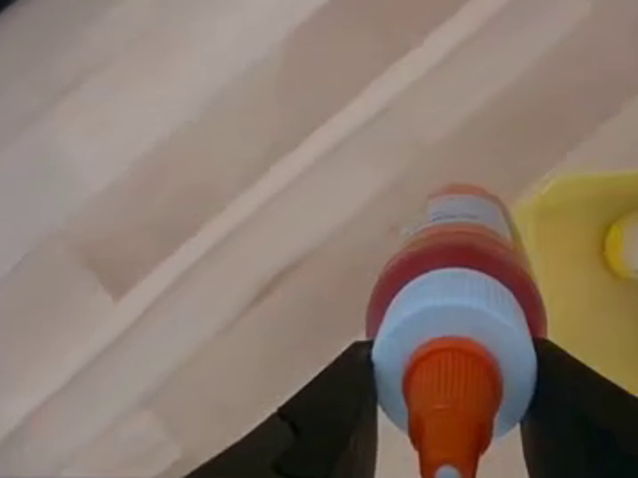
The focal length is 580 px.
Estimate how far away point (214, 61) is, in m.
0.292
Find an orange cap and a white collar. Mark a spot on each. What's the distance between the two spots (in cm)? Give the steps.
Orange cap: at (446, 418), depth ~ 8.4 cm
White collar: at (455, 316), depth ~ 9.7 cm
Difference across the image ~ 1.4 cm
Depth difference = 9.7 - 8.4 = 1.3 cm
Straight-line distance = sqrt(difference across the image**2 + depth difference**2) = sqrt(1.4**2 + 1.3**2) = 1.9 cm
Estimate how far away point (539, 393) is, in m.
0.078
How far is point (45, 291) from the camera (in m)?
0.288
